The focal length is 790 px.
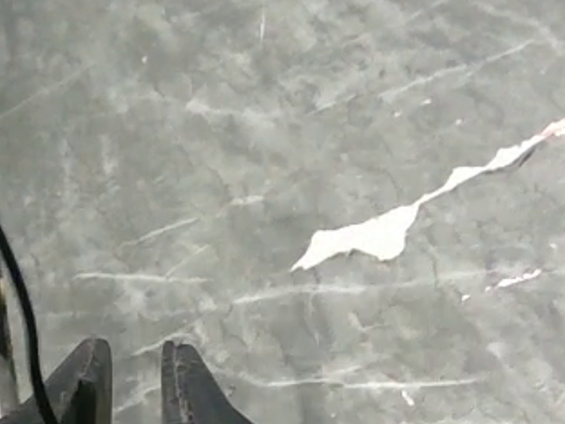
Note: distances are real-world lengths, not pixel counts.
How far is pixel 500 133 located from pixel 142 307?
12.1cm

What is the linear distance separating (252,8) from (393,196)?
0.110 meters

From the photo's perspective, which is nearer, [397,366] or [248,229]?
[397,366]

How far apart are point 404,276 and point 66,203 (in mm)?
136

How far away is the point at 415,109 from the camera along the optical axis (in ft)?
0.840

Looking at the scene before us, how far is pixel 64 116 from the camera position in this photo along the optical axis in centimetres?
32.1

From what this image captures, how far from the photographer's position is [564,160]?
0.750 feet

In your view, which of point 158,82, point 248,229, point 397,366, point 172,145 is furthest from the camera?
point 158,82

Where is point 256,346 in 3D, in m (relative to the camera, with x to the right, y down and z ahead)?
(-0.008, 0.040, 0.231)

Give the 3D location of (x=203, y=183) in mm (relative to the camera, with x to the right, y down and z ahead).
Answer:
(-28, -9, 272)

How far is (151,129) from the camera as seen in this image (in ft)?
0.972

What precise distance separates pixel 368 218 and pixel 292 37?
8.7 centimetres

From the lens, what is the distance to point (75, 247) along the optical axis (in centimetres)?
28.0

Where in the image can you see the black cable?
[24, 294]

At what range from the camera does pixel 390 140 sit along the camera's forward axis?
25.3 cm

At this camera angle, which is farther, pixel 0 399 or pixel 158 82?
pixel 158 82

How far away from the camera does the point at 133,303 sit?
25.6 cm

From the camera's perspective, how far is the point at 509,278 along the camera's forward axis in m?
0.215
